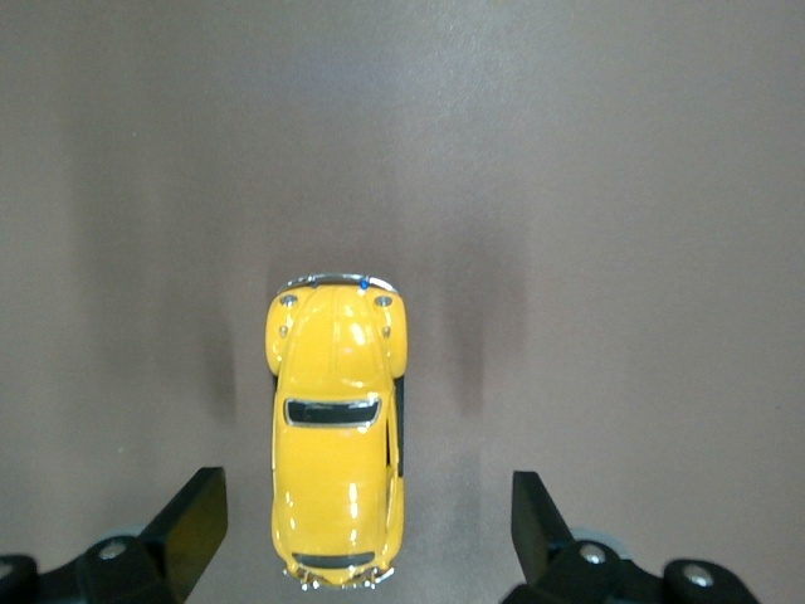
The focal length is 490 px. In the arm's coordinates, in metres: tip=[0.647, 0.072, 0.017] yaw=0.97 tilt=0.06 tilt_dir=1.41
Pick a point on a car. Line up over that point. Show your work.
Car: pixel (336, 434)
Going straight down, the gripper lands at: (373, 481)
Error right in the image ~ -0.010 m
Error up in the image ~ 0.022 m
Image right, in the arm's axes = (cos(yaw), sin(yaw)) = (cos(0.97), sin(0.97)) = (0.565, 0.825)
Image up, in the arm's axes = (-sin(yaw), cos(yaw)) = (-0.825, 0.565)
Move = error right * image right + error up * image up = -0.010 * (0.565, 0.825) + 0.022 * (-0.825, 0.565) = (-0.024, 0.004) m
New position = tip + move = (0.647, 0.072) + (-0.024, 0.004) = (0.623, 0.076) m
Distance to move = sqrt((-0.024)**2 + 0.004**2) = 0.024 m
Already lined up (within 0.02 m)? 0.024 >= 0.02, so no
